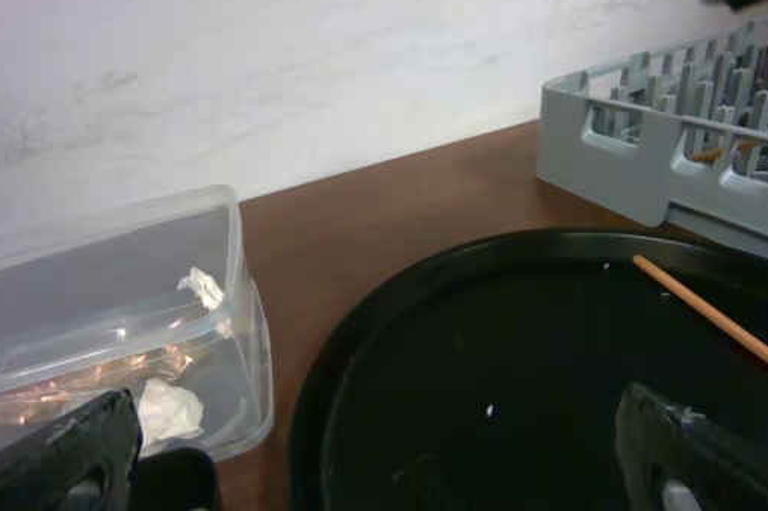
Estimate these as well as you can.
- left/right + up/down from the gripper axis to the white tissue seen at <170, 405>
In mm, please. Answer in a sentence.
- It's 125mm to the left and 143mm down in the gripper's frame.
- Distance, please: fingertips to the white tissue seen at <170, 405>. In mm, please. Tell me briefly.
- Around 239mm to the white tissue seen at <170, 405>.
